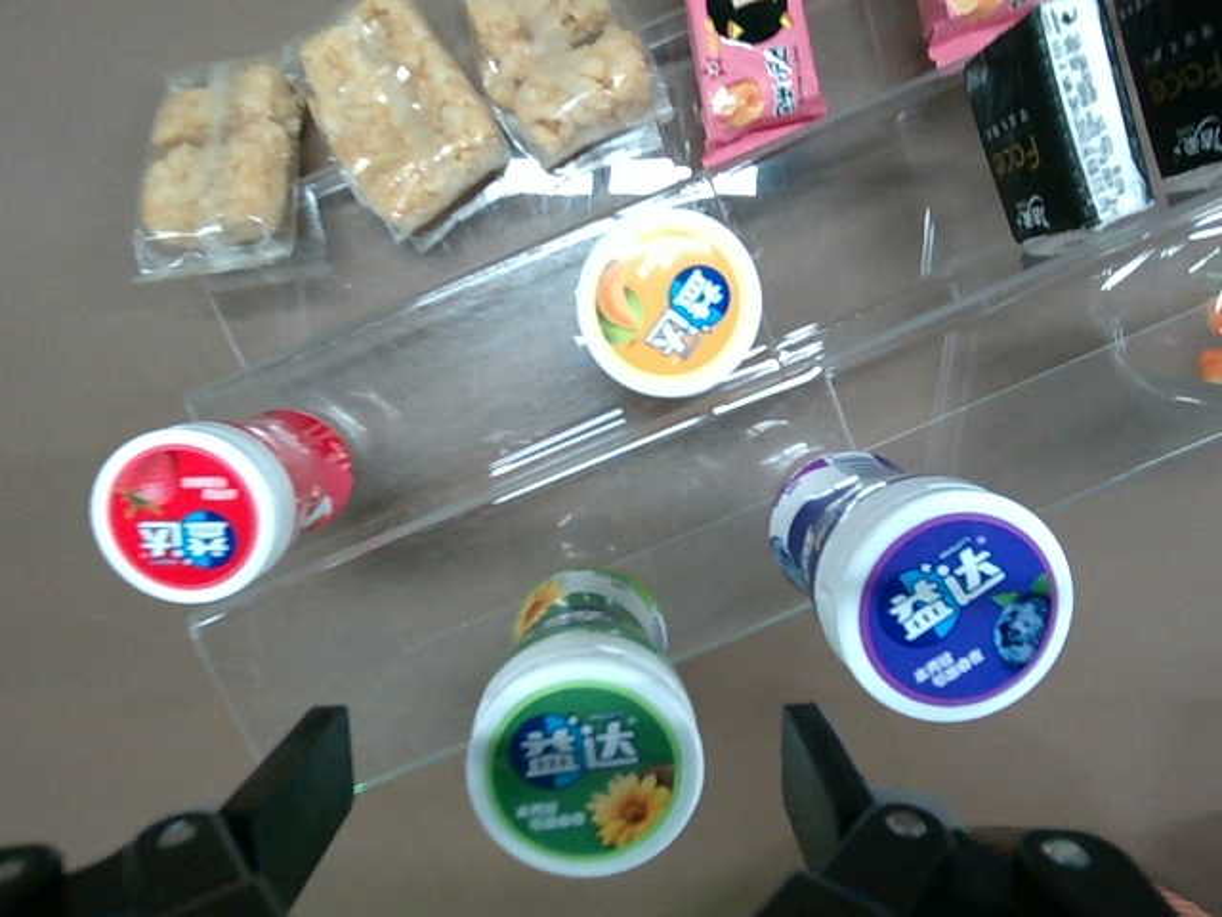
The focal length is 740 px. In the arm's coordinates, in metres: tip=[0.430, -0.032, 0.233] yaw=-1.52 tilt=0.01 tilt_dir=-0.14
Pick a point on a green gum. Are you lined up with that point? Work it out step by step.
Green gum: at (587, 751)
Spot straight below the gripper: (576, 692)
Offset right in the picture ≈ 0.002 m
Offset up in the picture ≈ -0.014 m
Picture right, in the arm's axes = (cos(yaw), sin(yaw)) = (cos(-1.52), sin(-1.52)) = (0.051, -0.999)
Picture up, in the arm's axes = (-sin(yaw), cos(yaw)) = (0.999, 0.051)
Move = offset right × picture right + offset up × picture up = 0.002 × (0.051, -0.999) + (-0.014) × (0.999, 0.051) = (-0.014, -0.003) m
Goal = tip + move = (0.430, -0.032) + (-0.014, -0.003) = (0.416, -0.035) m
Distance to move = √((-0.014)² + (-0.003)²) = 0.014 m
Lined up (within 0.02 m)? 0.014 < 0.02, so yes
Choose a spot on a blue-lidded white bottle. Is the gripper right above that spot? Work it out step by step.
Blue-lidded white bottle: at (946, 598)
Spot straight below the gripper: (576, 692)
Offset right in the picture ≈ 0.083 m
Offset up in the picture ≈ 0.020 m
Picture right, in the arm's axes = (cos(yaw), sin(yaw)) = (cos(-1.52), sin(-1.52)) = (0.051, -0.999)
Picture up, in the arm's axes = (-sin(yaw), cos(yaw)) = (0.999, 0.051)
Move = offset right × picture right + offset up × picture up = 0.083 × (0.051, -0.999) + 0.020 × (0.999, 0.051) = (0.024, -0.082) m
Goal = tip + move = (0.430, -0.032) + (0.024, -0.082) = (0.454, -0.114) m
Distance to move = √(0.024² + (-0.082)²) = 0.085 m
Lined up (within 0.02 m)? 0.085 ≥ 0.02, so no
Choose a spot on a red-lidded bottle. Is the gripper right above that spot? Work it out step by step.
Red-lidded bottle: at (197, 512)
Spot straight below the gripper: (576, 692)
Offset right in the picture ≈ -0.117 m
Offset up in the picture ≈ 0.031 m
Picture right, in the arm's axes = (cos(yaw), sin(yaw)) = (cos(-1.52), sin(-1.52)) = (0.051, -0.999)
Picture up, in the arm's axes = (-sin(yaw), cos(yaw)) = (0.999, 0.051)
Move = offset right × picture right + offset up × picture up = -0.117 × (0.051, -0.999) + 0.031 × (0.999, 0.051) = (0.025, 0.118) m
Goal = tip + move = (0.430, -0.032) + (0.025, 0.118) = (0.455, 0.086) m
Distance to move = √(0.025² + 0.118²) = 0.121 m
Lined up (within 0.02 m)? 0.121 ≥ 0.02, so no
